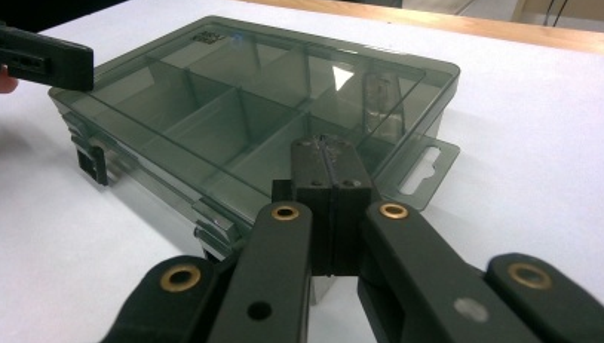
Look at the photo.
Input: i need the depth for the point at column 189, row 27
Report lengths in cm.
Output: 24.5 centimetres
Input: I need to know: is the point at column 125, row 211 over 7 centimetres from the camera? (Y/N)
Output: Y
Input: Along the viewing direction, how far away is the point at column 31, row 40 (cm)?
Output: 16.7 centimetres
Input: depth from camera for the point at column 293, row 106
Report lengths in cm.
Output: 16.3 centimetres
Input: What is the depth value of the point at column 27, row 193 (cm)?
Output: 19.3 centimetres
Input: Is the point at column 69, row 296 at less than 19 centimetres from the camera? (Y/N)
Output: Y
